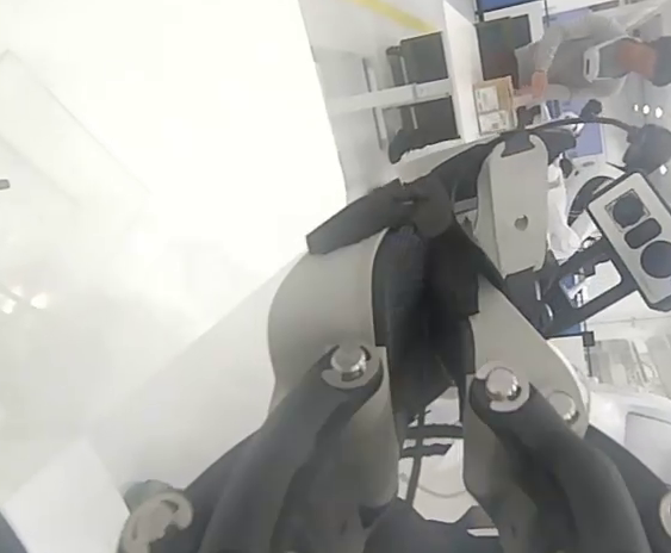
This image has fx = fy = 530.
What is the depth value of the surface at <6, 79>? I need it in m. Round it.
Approx. 0.31 metres.

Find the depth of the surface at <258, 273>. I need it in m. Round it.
Approx. 0.49 metres.

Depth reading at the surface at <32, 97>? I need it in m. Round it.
Approx. 0.32 metres.

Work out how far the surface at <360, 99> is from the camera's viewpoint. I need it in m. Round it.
Approx. 2.26 metres.

